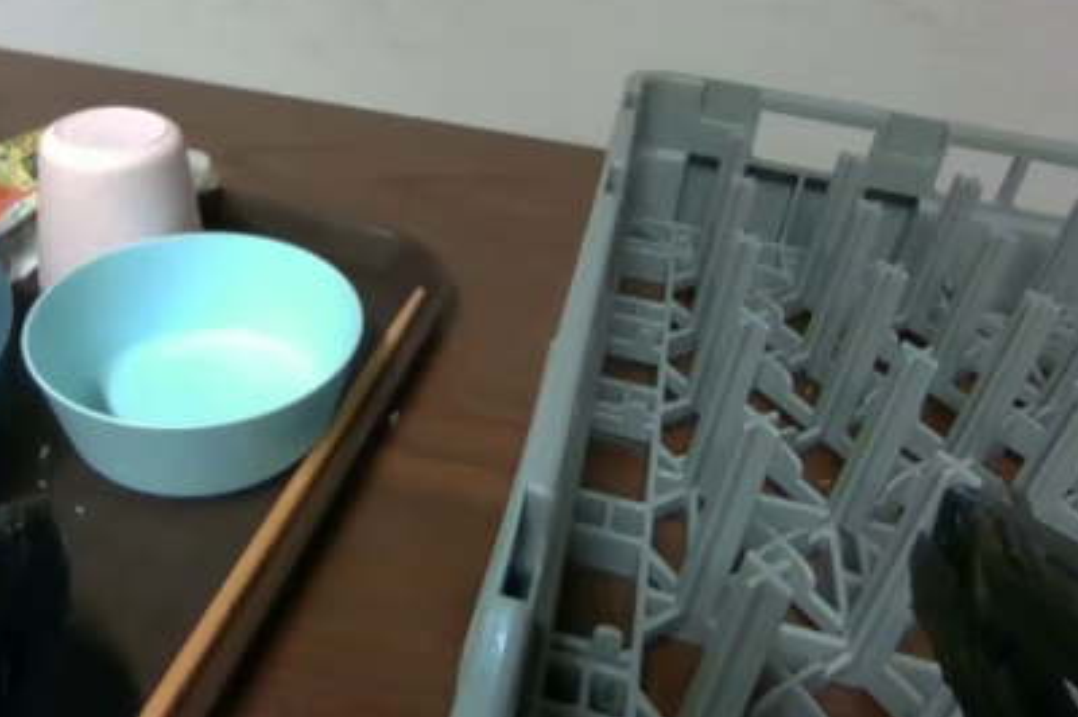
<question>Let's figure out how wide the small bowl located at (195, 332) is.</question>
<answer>11.0 centimeters</answer>
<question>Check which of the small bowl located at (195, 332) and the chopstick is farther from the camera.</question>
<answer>the small bowl</answer>
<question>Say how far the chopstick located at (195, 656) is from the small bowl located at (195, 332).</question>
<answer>15.4 centimeters</answer>
